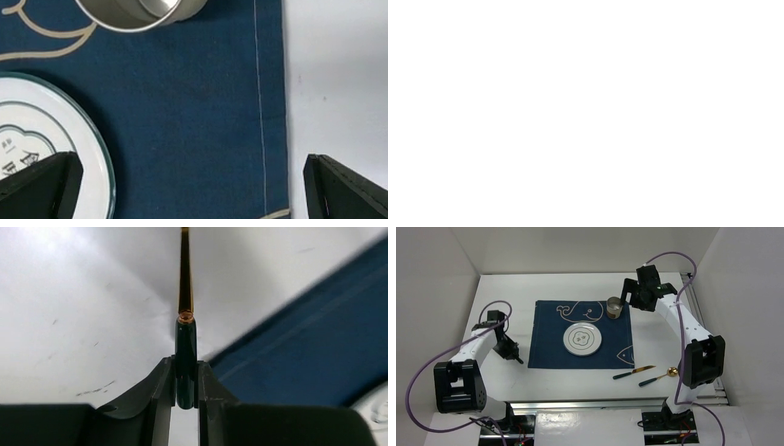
Along the approach direction, how far is the single navy placemat seen at x=208, y=103 past the fingertips?
[1] 12.8 cm [2] 27.7 cm
-> [1] 12.8 cm
What lateral correction lines the TCP up with the single navy placemat seen at x=208, y=103?
-> 0.6 cm to the right
